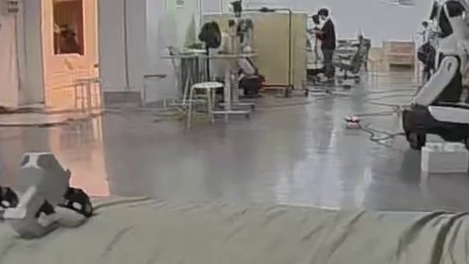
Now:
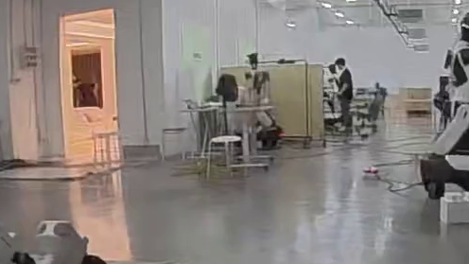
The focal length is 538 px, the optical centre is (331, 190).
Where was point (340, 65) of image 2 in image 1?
[324, 16]
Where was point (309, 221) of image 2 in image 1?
[289, 168]
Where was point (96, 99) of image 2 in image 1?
[77, 46]
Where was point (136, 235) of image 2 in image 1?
[115, 179]
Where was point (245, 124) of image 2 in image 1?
[227, 71]
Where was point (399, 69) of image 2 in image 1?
[383, 22]
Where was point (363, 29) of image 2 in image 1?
out of view
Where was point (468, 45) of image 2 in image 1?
out of view
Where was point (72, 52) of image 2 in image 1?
out of view
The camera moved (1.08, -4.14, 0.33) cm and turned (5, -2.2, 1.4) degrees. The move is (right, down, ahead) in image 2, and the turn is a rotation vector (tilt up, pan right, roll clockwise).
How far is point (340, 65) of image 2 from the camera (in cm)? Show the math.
In image 1: (324, 16)
Lens distortion: too large to triangulate
Estimated depth ≈ 717.0 cm
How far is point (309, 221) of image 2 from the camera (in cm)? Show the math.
In image 1: (289, 168)
Lens distortion: small
Without the rotation = (289, 168) rotated by (-5, 2.2, -1.4) degrees = (310, 216)
Shift in y = 216 − 221 = -5 px, too small to triangulate
Estimated depth ≈ 393.6 cm
